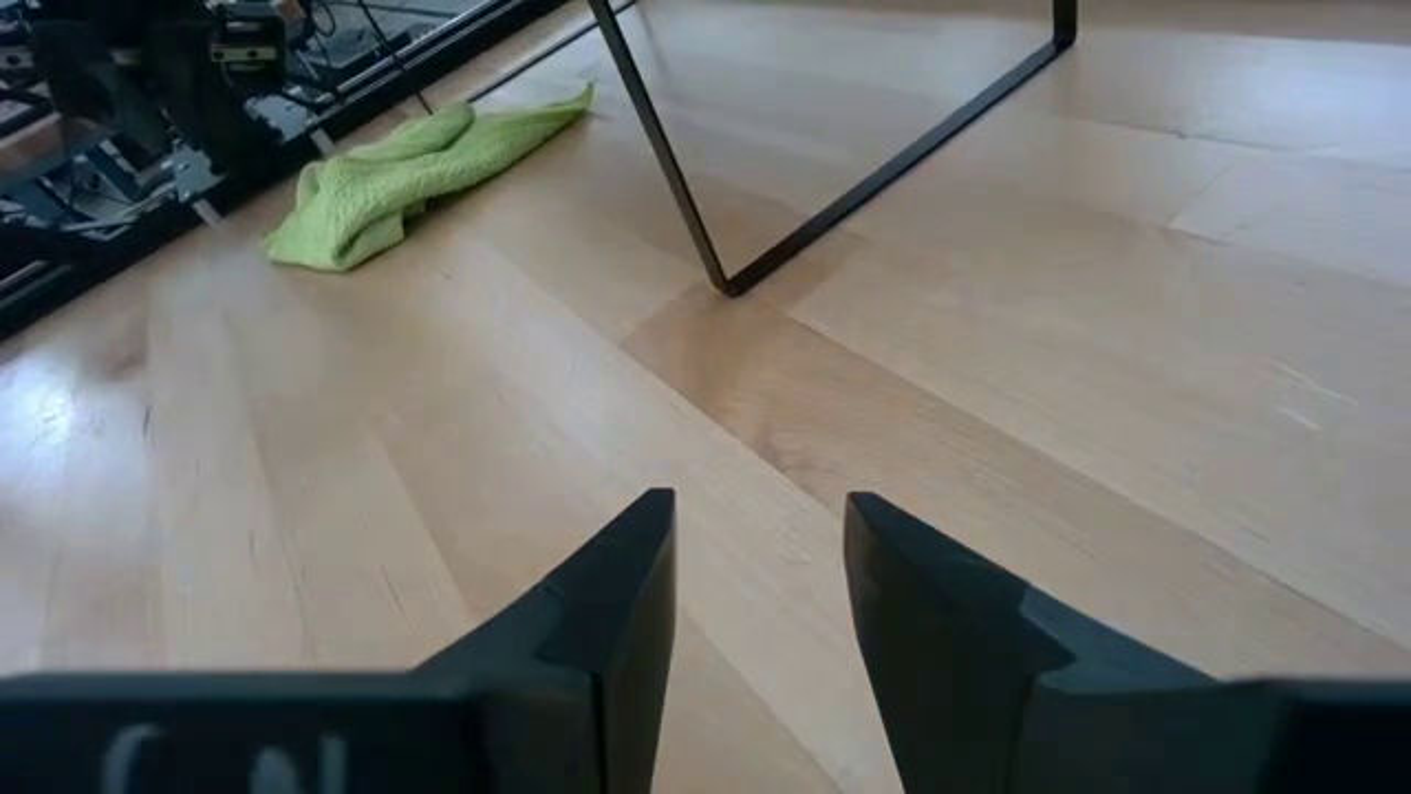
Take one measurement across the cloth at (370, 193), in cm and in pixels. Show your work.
Actual size ≈ 19.3 cm
Edges: (265, 252), (526, 108)
Size in the image = √((526 − 265)² + (252 − 108)²) = 298 px
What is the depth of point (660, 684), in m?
0.088
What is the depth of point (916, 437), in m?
0.199
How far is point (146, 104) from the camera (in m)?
0.452
